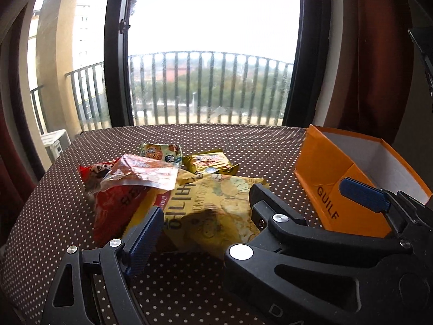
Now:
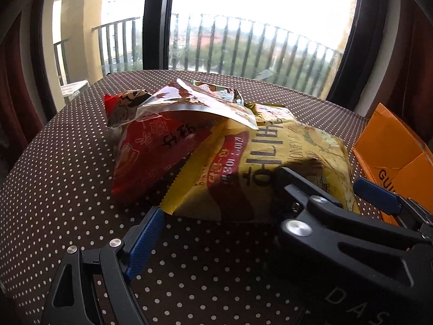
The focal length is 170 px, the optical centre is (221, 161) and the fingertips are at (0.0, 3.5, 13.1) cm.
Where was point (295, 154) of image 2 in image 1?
[196, 207]
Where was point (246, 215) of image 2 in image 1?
[173, 248]
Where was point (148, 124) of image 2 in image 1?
[109, 192]
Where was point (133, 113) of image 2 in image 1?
[99, 184]
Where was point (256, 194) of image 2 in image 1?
[174, 234]
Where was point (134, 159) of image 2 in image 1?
[105, 216]
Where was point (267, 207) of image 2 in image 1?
[182, 242]
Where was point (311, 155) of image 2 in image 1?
[208, 206]
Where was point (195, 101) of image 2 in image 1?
[132, 176]
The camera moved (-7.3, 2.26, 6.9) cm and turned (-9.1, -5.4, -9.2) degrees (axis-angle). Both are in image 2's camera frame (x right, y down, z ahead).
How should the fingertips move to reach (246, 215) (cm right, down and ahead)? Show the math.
Same point in image 1: (173, 248)
Lens distortion: too large to triangulate
Depth ≈ 12.1 cm
Right of the camera ≈ 1.8 cm
Down from the camera ≈ 4.0 cm
From the fingertips = (right, down, depth) - fingertips = (1.8, 4.0, 12.1) - (0.0, 3.5, 13.1) = (1.8, 0.5, -1.0) cm
Would closing now pinch that exact spot? yes
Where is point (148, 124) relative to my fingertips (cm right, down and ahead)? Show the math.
Same point in image 1: (109, 192)
Lens distortion: too large to triangulate
Depth ≈ 12.9 cm
Right of the camera ≈ -6.0 cm
Down from the camera ≈ -3.1 cm
From the fingertips = (right, down, depth) - fingertips = (-6.0, -3.1, 12.9) - (0.0, 3.5, 13.1) = (-6.0, -6.6, -0.2) cm
Would closing now pinch that exact spot? no
